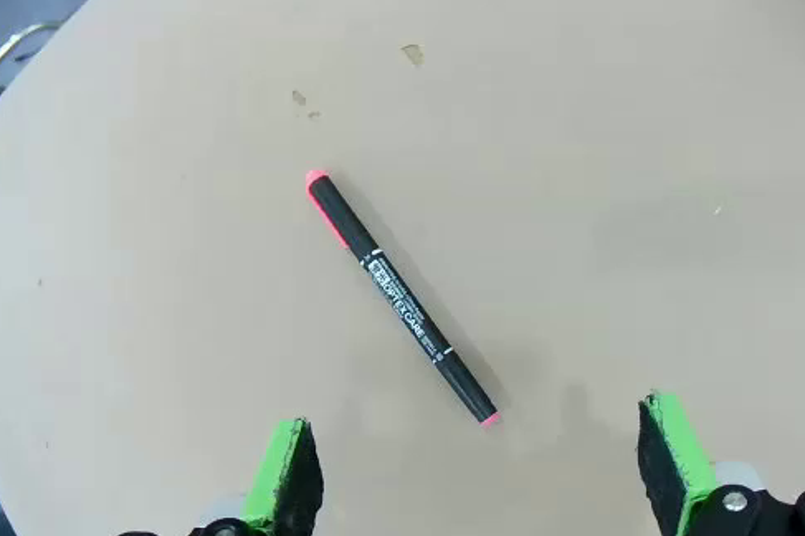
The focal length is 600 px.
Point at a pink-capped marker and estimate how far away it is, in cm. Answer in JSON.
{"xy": [342, 220], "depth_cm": 25.6}
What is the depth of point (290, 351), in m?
0.261
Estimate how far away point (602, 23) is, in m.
0.253
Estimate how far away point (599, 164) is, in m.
0.247
